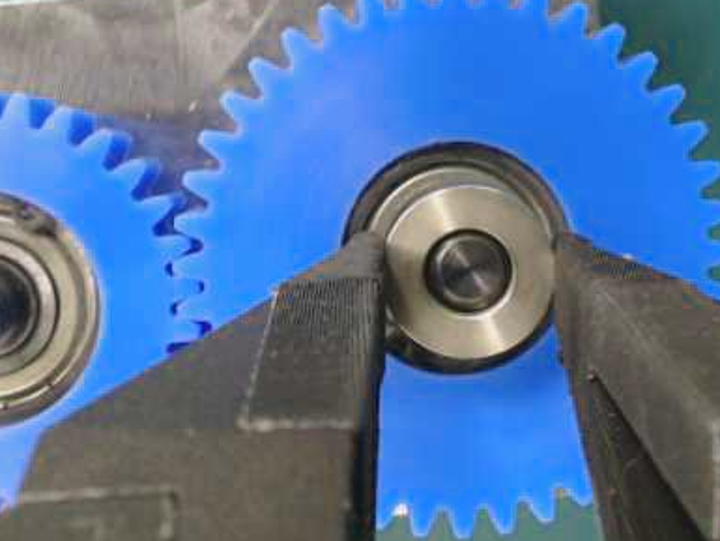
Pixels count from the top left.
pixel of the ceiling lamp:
not in frame
